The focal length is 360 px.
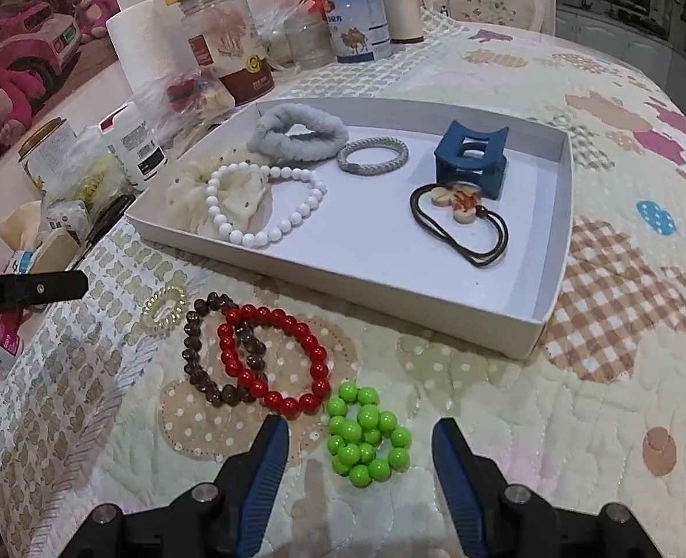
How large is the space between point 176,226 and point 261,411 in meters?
0.169

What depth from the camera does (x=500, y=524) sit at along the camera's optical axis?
0.194 feet

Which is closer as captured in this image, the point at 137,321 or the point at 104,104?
the point at 137,321

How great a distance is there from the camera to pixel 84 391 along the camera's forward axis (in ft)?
0.664

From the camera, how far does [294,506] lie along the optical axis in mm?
134

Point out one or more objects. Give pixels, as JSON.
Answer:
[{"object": "white tray", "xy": [540, 320]}, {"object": "clear coil hair tie", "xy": [163, 308]}, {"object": "brown bead bracelet", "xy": [200, 354]}, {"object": "black hair tie", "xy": [459, 221]}, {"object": "green bead bracelet", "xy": [370, 436]}, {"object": "grey hair band", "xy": [373, 156]}]

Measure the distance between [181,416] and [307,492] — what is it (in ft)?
0.288

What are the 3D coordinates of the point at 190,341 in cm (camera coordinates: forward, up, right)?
(20.3, -3.6, -9.5)

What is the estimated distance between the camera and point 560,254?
0.161 m

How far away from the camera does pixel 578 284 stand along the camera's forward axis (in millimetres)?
179

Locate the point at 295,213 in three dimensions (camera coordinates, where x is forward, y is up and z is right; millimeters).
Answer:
(251, 47, -34)

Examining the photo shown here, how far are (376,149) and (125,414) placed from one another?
0.940 ft

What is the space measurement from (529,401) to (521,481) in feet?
0.128

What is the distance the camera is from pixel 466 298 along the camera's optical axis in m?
0.186

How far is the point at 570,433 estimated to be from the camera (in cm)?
12.8

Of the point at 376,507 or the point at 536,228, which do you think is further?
the point at 536,228

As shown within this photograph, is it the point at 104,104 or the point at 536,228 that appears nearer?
the point at 536,228

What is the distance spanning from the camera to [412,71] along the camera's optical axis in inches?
17.79
